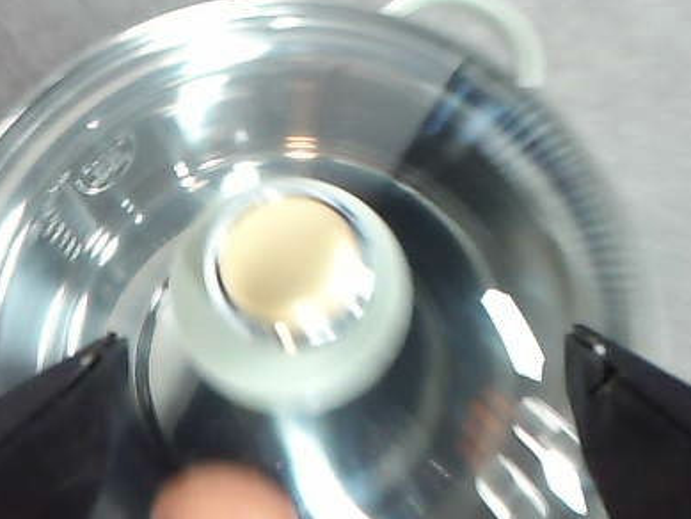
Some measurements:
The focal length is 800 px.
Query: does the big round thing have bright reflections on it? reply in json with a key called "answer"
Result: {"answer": "yes"}
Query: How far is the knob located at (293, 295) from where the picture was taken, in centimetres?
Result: 21.6 centimeters
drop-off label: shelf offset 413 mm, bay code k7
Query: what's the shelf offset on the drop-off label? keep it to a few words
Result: 413 mm
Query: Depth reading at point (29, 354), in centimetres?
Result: 29.4 centimeters
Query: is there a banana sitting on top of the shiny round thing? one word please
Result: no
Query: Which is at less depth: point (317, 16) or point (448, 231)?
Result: Point (317, 16)
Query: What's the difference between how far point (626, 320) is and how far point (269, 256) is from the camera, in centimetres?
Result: 6.3 centimeters
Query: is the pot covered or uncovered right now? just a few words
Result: covered with a lid
